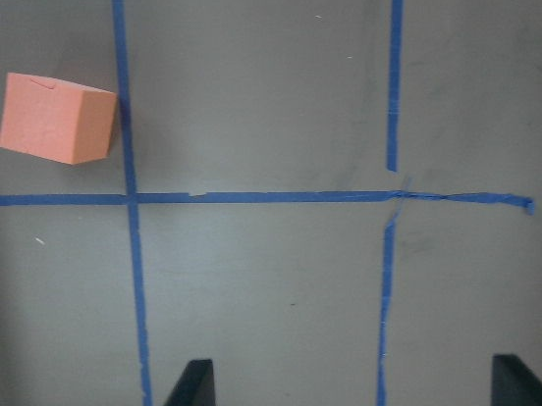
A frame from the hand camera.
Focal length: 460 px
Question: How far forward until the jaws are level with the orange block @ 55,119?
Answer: About 20.5 cm.

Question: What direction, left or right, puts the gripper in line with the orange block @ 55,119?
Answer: Left.

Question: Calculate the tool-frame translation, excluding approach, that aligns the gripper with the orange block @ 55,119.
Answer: Left 21.8 cm, then up 10.3 cm.

